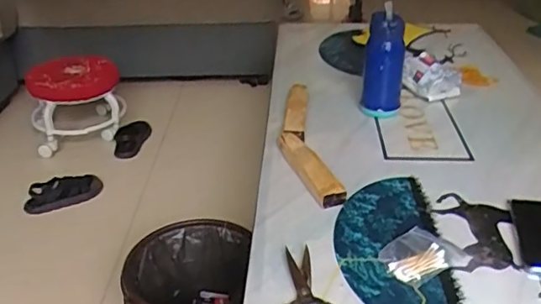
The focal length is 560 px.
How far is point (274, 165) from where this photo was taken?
3.275 ft

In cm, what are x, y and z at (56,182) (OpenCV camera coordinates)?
(-59.8, 8.6, 156.3)

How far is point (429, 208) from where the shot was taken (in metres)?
0.871

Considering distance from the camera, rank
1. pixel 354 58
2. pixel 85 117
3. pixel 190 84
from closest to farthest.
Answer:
1. pixel 354 58
2. pixel 85 117
3. pixel 190 84

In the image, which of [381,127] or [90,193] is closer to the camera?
[381,127]

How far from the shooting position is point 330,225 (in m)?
0.835

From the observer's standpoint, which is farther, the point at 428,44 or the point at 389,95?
the point at 428,44

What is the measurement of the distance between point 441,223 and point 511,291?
15.3 cm

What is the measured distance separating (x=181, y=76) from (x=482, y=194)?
1535 mm

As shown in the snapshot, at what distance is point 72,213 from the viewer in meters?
1.659

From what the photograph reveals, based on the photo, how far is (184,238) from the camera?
104.2 cm

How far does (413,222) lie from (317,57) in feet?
2.175

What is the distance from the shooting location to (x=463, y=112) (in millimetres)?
1163

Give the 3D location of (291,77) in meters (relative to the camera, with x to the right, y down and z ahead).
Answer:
(0.048, -0.175, 1.313)

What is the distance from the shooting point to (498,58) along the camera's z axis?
4.718 feet

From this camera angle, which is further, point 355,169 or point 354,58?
point 354,58

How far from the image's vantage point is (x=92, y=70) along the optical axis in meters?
1.769

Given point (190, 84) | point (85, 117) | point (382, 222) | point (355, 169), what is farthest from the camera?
point (190, 84)

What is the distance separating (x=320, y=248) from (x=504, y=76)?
80.4 cm

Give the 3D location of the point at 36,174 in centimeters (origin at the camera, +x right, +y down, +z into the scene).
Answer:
(-75.0, 7.1, 179.2)

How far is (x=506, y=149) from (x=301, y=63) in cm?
55.5

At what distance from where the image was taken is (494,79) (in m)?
1.311

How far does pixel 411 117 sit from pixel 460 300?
527mm
